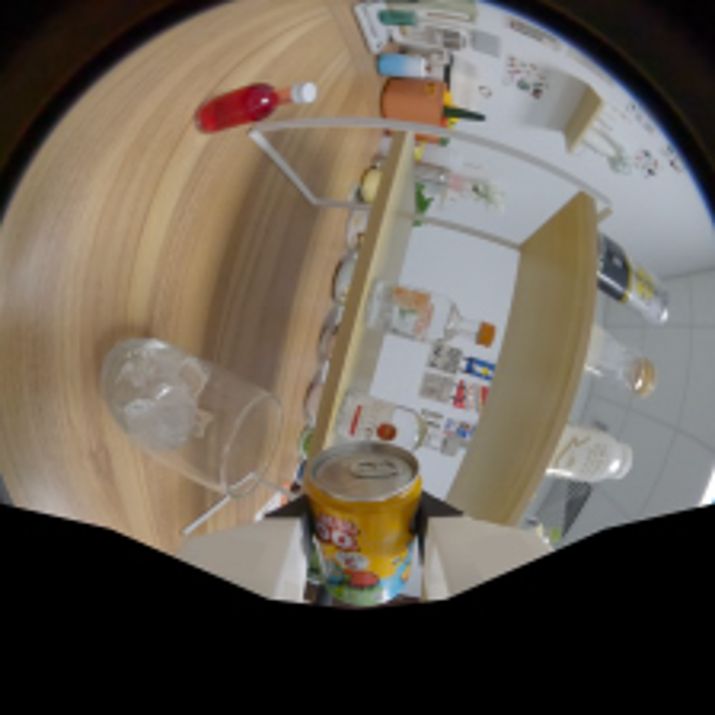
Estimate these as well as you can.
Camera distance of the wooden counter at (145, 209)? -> Around 13.1 centimetres.
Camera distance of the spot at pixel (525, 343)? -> Around 25.6 centimetres.
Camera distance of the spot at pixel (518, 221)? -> Around 141.8 centimetres.
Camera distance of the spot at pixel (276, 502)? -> Around 60.3 centimetres.
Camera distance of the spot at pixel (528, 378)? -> Around 22.9 centimetres.
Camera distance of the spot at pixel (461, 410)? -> Around 194.3 centimetres.
